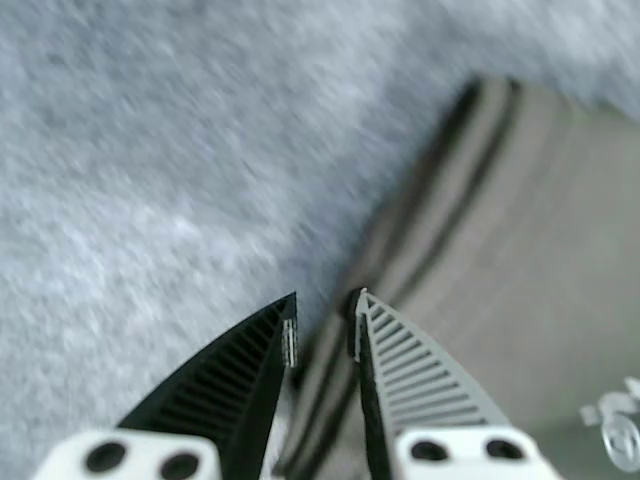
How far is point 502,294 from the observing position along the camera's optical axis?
0.143 meters

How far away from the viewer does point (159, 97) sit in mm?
125

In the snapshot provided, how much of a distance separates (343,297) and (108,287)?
0.248 feet

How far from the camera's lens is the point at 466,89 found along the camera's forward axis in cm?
12.5

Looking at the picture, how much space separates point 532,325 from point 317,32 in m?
0.111

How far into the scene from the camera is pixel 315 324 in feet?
0.491

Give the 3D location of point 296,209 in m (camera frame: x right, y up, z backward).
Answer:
(-0.007, 0.010, -0.136)

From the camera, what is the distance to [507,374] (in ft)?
0.498

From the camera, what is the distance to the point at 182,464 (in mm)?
73

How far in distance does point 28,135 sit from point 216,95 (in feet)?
0.181

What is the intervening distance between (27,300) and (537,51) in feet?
0.559

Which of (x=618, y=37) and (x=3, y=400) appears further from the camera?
(x=3, y=400)

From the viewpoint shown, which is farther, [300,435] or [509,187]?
[300,435]

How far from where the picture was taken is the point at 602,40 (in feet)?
0.396

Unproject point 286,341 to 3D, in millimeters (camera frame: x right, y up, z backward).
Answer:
(-8, -26, -117)

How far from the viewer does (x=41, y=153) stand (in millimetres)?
131
